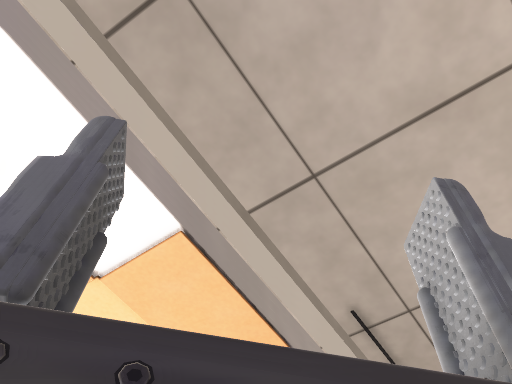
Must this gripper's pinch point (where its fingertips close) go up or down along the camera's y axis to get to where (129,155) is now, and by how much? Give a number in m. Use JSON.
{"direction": "up", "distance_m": 0.032}

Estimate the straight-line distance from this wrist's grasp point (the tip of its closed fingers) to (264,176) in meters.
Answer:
1.170

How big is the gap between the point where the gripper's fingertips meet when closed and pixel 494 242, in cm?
6.5

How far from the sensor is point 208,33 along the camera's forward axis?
3.707ft

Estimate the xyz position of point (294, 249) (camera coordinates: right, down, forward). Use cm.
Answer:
(11.7, 17.4, 144.9)

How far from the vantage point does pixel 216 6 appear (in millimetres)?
1098

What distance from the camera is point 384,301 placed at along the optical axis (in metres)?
1.541

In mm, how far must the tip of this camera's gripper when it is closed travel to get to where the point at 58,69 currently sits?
322

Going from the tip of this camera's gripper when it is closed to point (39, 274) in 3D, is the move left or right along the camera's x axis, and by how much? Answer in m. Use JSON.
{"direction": "left", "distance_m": 0.045}

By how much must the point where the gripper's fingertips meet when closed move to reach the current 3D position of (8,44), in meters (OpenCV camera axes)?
(-0.199, -0.114, 0.220)

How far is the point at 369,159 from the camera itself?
1.282m

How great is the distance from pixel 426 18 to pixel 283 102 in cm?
38.1

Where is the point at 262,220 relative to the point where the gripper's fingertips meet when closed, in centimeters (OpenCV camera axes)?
(1.3, 8.5, 124.6)

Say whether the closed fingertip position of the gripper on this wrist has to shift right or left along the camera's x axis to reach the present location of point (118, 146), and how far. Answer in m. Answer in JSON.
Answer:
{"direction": "left", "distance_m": 0.045}

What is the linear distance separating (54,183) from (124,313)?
0.439 metres

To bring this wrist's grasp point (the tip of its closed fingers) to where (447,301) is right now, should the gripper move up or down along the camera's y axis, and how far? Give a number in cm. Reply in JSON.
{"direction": "down", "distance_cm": 3.0}

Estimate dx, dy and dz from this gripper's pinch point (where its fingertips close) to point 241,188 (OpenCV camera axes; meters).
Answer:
(-0.047, -0.008, 1.192)

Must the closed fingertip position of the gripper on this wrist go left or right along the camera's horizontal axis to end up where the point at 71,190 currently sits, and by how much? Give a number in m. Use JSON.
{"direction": "left", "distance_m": 0.047}

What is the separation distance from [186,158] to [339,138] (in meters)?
0.461

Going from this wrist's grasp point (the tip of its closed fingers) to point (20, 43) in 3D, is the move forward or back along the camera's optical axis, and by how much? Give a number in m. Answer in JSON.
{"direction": "forward", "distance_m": 0.224}
